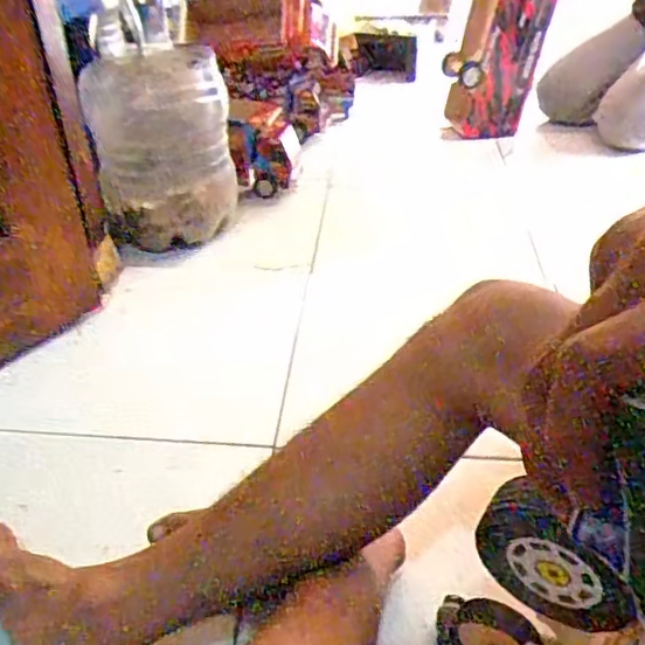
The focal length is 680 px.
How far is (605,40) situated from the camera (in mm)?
1660

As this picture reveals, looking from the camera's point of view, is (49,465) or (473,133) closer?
(49,465)

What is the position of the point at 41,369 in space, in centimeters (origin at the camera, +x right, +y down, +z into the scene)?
(-37.7, 6.3, 91.0)

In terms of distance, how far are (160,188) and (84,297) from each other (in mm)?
223

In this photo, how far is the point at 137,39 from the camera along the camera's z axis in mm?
1910

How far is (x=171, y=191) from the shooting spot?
110.0 cm

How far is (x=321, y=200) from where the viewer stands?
4.336 feet

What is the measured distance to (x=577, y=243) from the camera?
5.816 ft

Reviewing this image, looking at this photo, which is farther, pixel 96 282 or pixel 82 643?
pixel 96 282

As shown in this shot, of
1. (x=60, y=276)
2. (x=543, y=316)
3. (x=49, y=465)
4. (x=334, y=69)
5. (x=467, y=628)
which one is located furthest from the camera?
(x=334, y=69)

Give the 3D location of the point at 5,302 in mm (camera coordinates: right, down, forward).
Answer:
(-405, -26, 867)

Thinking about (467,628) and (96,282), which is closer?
(467,628)

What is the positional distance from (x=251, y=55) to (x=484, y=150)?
0.60 metres

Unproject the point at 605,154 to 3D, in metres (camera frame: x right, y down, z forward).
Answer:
(0.632, -0.374, 1.513)

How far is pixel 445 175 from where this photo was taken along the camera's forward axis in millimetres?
1588

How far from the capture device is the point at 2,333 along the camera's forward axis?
874mm

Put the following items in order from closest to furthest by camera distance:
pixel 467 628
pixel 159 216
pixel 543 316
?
1. pixel 467 628
2. pixel 543 316
3. pixel 159 216

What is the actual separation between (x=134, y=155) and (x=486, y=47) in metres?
0.83

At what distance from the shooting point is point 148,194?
1084 mm

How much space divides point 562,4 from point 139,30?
3.786 feet

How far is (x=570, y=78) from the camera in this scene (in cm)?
165.6

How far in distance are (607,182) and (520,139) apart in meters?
0.23

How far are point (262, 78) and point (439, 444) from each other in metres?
1.06
